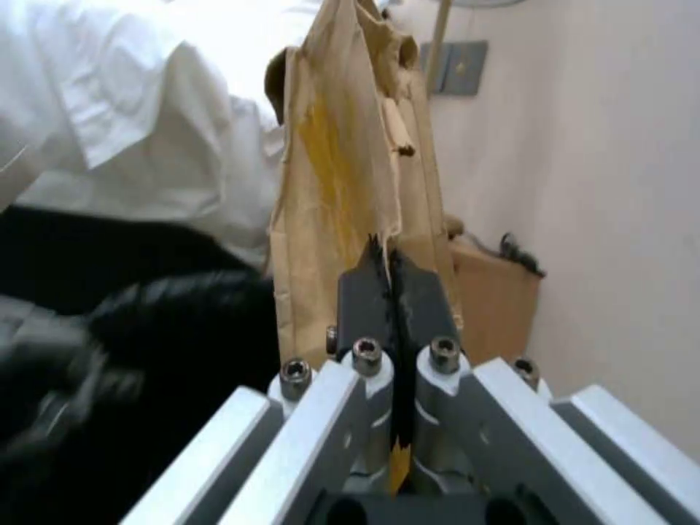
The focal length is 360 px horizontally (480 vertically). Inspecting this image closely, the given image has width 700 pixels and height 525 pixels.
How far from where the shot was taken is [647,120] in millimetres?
572

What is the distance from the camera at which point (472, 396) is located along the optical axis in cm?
7.9

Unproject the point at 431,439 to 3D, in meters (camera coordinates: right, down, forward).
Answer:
(0.021, 0.034, 0.092)

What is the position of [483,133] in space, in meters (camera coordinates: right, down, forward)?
(0.286, -0.210, 0.765)

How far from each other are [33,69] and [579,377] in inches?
34.29

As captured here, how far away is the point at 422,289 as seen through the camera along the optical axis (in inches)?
4.55

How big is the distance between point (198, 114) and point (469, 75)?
23.16 inches

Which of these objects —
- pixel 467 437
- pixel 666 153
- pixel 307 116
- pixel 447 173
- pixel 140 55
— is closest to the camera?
pixel 467 437

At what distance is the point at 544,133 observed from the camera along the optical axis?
0.680 metres

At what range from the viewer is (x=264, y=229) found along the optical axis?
732mm

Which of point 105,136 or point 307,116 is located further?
point 105,136

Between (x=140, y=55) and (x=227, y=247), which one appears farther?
(x=227, y=247)

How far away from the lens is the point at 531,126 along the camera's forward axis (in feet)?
2.288

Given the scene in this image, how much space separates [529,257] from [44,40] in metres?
0.721

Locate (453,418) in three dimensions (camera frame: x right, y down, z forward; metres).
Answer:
(0.025, 0.028, 0.086)

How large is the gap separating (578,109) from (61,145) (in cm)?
82.1

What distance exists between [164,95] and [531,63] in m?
0.670

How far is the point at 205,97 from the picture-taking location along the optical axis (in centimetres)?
51.1

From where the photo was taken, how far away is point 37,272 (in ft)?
1.705

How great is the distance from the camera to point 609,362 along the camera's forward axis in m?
0.580

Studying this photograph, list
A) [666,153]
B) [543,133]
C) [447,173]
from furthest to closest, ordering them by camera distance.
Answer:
1. [447,173]
2. [543,133]
3. [666,153]

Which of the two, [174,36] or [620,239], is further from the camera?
[620,239]

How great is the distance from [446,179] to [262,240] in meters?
0.428
